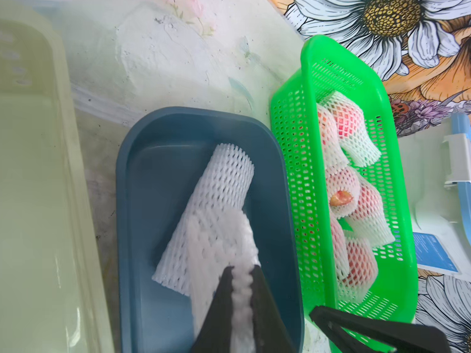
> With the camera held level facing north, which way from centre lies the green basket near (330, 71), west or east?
east
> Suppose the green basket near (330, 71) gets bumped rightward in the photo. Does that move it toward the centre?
no
